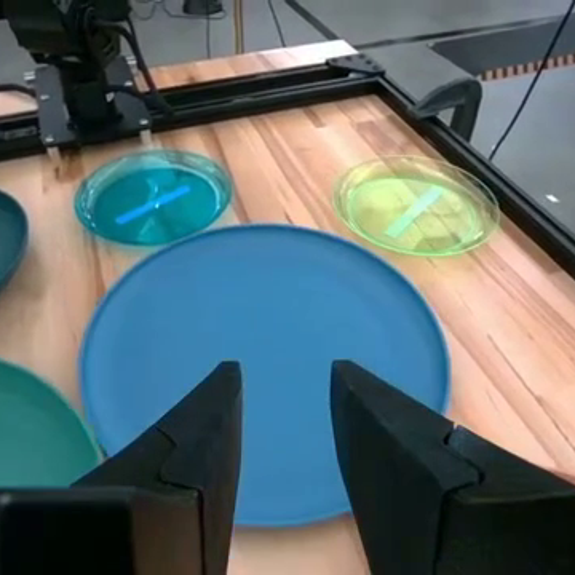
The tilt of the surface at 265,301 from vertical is 90°.
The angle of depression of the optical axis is 47°.
